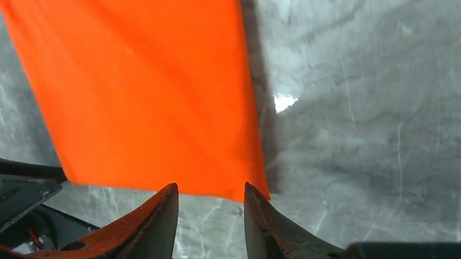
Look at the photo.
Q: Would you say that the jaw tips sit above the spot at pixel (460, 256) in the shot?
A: Yes.
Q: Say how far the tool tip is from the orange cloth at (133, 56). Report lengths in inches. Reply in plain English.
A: Distance from the fingertips to the orange cloth at (133, 56): 4.0 inches.
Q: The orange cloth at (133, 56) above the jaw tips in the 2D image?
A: Yes.
